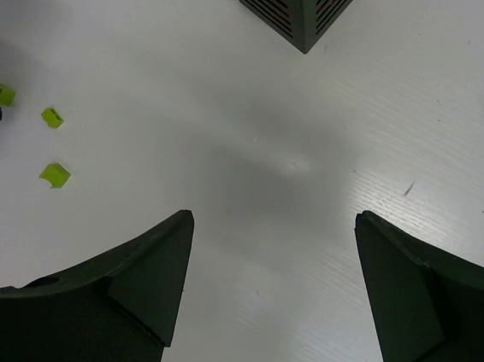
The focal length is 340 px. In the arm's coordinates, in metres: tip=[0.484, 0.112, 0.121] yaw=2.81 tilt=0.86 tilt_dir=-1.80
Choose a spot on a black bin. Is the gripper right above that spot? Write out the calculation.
Black bin: at (301, 15)
Going straight down, the gripper lands at: (294, 194)
Offset right in the picture ≈ 0.011 m
Offset up in the picture ≈ 0.114 m
Picture right, in the arm's axes = (cos(yaw), sin(yaw)) = (cos(2.81), sin(2.81)) = (-0.946, 0.326)
Picture up, in the arm's axes = (-sin(yaw), cos(yaw)) = (-0.326, -0.946)
Move = offset right × picture right + offset up × picture up = 0.011 × (-0.946, 0.326) + 0.114 × (-0.326, -0.946) = (-0.048, -0.104) m
Target = tip + move = (0.484, 0.112) + (-0.048, -0.104) = (0.436, 0.008) m
Length of the move = √((-0.048)² + (-0.104)²) = 0.115 m
Lined up (within 0.02 m)? 0.115 ≥ 0.02, so no
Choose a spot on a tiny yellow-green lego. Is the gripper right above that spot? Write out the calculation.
Tiny yellow-green lego: at (6, 92)
Going straight down, the gripper lands at: (294, 194)
Offset right in the picture ≈ -0.260 m
Offset up in the picture ≈ 0.091 m
Picture right, in the arm's axes = (cos(yaw), sin(yaw)) = (cos(2.81), sin(2.81)) = (-0.946, 0.326)
Picture up, in the arm's axes = (-sin(yaw), cos(yaw)) = (-0.326, -0.946)
Move = offset right × picture right + offset up × picture up = -0.260 × (-0.946, 0.326) + 0.091 × (-0.326, -0.946) = (0.216, -0.171) m
Target = tip + move = (0.484, 0.112) + (0.216, -0.171) = (0.700, -0.059) m
Length of the move = √(0.216² + (-0.171)²) = 0.275 m
Lined up (within 0.02 m)? 0.275 ≥ 0.02, so no
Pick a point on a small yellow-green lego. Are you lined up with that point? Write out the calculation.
Small yellow-green lego: at (54, 173)
Going straight down, the gripper lands at: (294, 194)
Offset right in the picture ≈ -0.212 m
Offset up in the picture ≈ 0.018 m
Picture right, in the arm's axes = (cos(yaw), sin(yaw)) = (cos(2.81), sin(2.81)) = (-0.946, 0.326)
Picture up, in the arm's axes = (-sin(yaw), cos(yaw)) = (-0.326, -0.946)
Move = offset right × picture right + offset up × picture up = -0.212 × (-0.946, 0.326) + 0.018 × (-0.326, -0.946) = (0.195, -0.086) m
Target = tip + move = (0.484, 0.112) + (0.195, -0.086) = (0.679, 0.026) m
Length of the move = √(0.195² + (-0.086)²) = 0.213 m
Lined up (within 0.02 m)? 0.213 ≥ 0.02, so no
